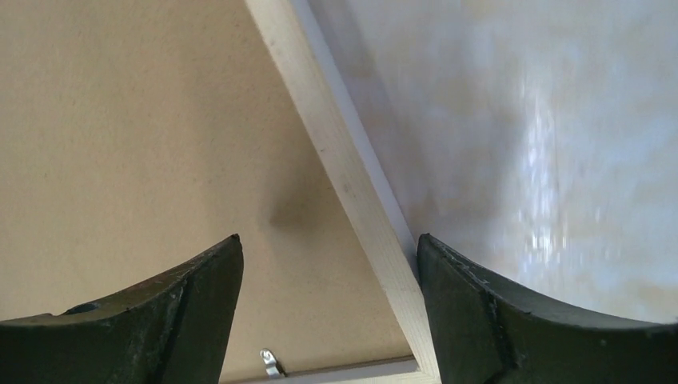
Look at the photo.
Projected onto the approach axis, the distance from the fingertips to the wooden strip located at <285, 22> comes to 5.3 cm.
To bring the tool in line with the wooden strip located at <285, 22>, nudge it left.
Judging by eye, the small metal clip located at <274, 370> is 20.1 cm from the camera.
Measured left/right from the fingertips, the small metal clip located at <274, 370> sits 3.4 cm left.
